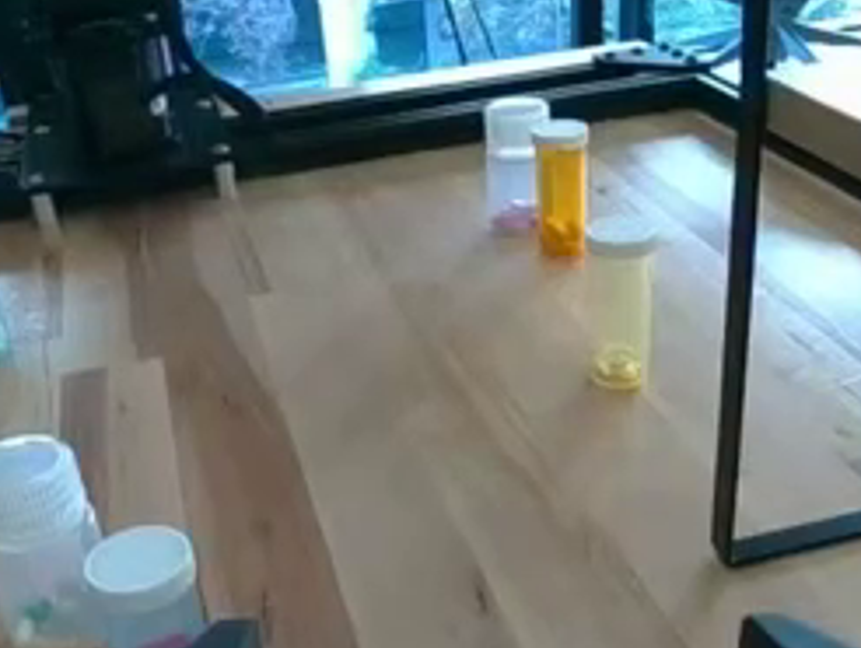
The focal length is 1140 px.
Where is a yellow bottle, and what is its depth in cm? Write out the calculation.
Location: (565, 134)
Edges: (560, 120), (560, 257)
Apparent size = 257 − 120 = 137 px
Real size ≈ 6.4 cm
Depth = focal length × real size / apparent size = 1140 × 6.4 / 137 = 53.3 cm
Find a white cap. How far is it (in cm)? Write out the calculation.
Location: (26, 506)
Edges: (8, 438), (36, 539)
Apparent size = √((36 − 8)² + (539 − 438)²) = 105 px
Real size ≈ 2.9 cm
Depth = focal length × real size / apparent size = 1140 × 2.9 / 105 = 31.5 cm
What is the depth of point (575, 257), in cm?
55.6
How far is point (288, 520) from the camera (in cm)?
38.9
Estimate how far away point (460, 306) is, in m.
0.52
